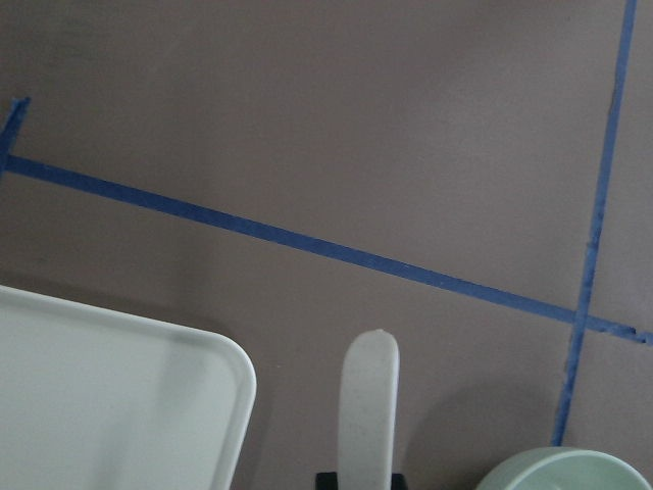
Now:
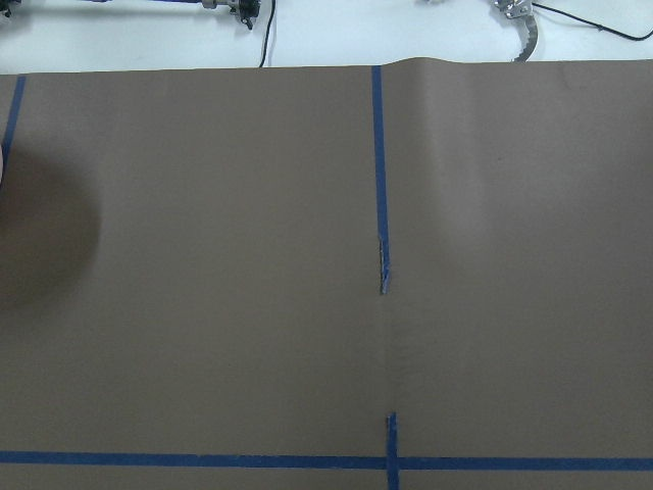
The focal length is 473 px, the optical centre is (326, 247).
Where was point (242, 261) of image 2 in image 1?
out of view
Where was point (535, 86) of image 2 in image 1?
out of view
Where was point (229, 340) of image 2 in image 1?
out of view
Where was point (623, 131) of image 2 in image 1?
out of view
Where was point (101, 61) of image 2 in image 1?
out of view
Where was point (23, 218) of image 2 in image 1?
out of view
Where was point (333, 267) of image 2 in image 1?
out of view
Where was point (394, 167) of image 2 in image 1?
out of view
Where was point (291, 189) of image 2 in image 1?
out of view
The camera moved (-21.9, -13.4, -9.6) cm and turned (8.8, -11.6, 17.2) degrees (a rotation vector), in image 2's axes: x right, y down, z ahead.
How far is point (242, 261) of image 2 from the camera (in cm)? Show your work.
Same point in image 1: out of view, so can't triangulate
Depth by eye ≈ 43.8 cm
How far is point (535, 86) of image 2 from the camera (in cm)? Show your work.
Same point in image 1: out of view, so can't triangulate
Depth by eye ≈ 48.4 cm
